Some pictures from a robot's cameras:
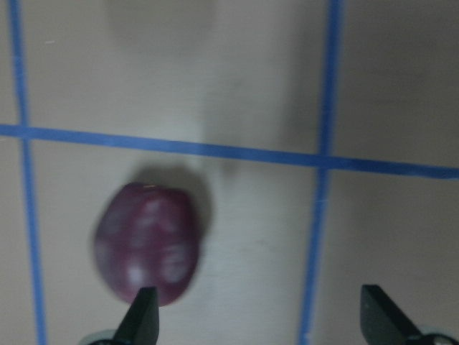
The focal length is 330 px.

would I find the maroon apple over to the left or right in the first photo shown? left
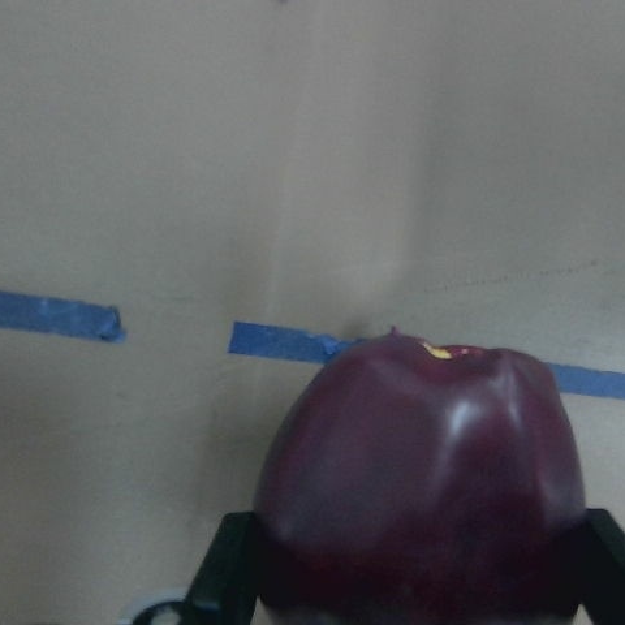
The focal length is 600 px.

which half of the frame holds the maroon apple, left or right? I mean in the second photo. right
